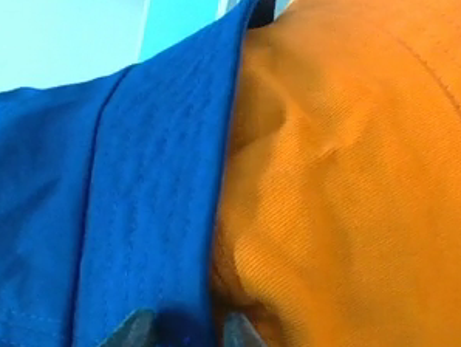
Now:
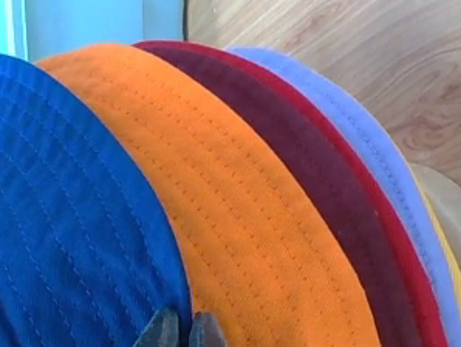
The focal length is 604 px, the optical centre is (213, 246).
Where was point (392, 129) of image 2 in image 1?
out of view
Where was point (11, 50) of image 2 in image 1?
out of view
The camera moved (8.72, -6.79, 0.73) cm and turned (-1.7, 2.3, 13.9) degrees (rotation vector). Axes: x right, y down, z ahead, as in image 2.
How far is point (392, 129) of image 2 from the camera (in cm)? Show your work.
Same point in image 1: out of view, so can't triangulate
Estimated depth ≈ 30.4 cm
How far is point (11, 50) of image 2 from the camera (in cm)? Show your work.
Same point in image 1: out of view, so can't triangulate
Estimated depth ≈ 41.1 cm
